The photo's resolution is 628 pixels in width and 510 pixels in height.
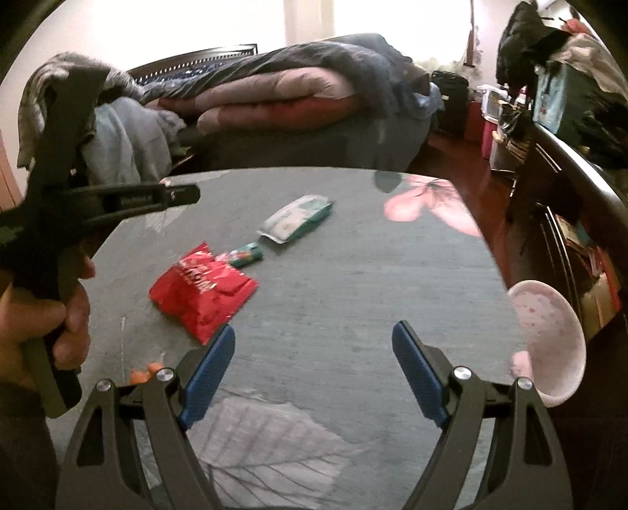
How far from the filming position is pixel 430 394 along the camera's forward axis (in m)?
0.067

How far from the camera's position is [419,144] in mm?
1284

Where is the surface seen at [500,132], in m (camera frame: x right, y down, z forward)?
(1.465, -1.012, 1.272)

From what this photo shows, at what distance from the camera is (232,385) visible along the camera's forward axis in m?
0.154

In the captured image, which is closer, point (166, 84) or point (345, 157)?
point (345, 157)

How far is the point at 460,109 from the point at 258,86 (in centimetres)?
238.1

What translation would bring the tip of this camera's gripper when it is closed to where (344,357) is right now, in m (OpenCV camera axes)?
(0.021, 0.035, 0.038)

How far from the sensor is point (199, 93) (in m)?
0.628

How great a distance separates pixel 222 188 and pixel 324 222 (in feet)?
0.633

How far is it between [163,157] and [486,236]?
143.2cm

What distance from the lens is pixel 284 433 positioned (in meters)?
0.129

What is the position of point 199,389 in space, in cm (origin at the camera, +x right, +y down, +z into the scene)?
(-4.1, 4.5, 6.9)

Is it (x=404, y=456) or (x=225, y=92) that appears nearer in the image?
(x=404, y=456)

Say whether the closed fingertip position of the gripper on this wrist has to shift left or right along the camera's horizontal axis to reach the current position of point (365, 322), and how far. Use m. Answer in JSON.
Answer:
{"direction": "right", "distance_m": 0.039}

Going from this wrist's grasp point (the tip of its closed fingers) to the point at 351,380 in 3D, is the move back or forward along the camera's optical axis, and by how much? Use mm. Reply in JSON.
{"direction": "forward", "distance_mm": 25}

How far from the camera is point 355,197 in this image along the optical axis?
313 mm

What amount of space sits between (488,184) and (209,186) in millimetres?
1832

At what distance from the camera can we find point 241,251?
23.6cm

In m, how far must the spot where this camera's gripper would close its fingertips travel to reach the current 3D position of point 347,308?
0.072

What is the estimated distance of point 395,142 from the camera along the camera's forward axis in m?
0.793

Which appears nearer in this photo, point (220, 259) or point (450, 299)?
point (450, 299)

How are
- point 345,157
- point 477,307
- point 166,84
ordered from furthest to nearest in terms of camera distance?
point 166,84 > point 345,157 > point 477,307

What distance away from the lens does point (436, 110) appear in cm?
135.0

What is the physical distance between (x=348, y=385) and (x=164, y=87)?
1.277m

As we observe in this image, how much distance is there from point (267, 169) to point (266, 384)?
0.344 m

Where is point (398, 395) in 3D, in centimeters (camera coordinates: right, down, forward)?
(5.9, 9.4, 14.2)

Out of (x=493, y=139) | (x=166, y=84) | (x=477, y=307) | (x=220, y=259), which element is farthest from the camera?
(x=493, y=139)
